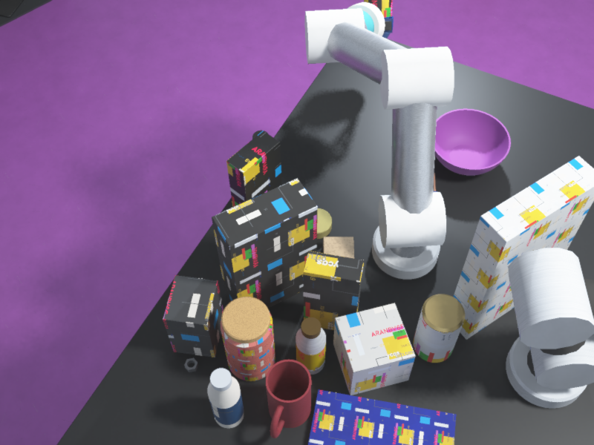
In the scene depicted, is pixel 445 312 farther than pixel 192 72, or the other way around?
pixel 192 72

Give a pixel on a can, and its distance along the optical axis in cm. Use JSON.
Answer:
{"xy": [438, 328], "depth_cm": 113.5}

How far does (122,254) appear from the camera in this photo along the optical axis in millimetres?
2127

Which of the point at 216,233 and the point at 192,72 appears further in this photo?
the point at 192,72

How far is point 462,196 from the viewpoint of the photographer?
1.423m

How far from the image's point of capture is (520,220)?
1.023 m

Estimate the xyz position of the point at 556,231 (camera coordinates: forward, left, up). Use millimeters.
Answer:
(1106, -383, -13)

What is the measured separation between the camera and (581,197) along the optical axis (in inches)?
41.73

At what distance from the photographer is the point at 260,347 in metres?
1.122

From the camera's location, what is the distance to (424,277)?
132.5 centimetres

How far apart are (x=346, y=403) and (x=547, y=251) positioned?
0.398m

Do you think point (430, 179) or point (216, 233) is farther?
point (430, 179)

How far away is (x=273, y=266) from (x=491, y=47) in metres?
1.702

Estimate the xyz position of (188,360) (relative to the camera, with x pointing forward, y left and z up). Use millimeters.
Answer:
(1228, 177, -227)

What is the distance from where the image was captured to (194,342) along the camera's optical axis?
1202 millimetres

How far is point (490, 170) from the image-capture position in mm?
1407

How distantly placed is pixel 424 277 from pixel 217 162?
1.131 m

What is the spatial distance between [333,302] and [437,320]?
16.4 cm
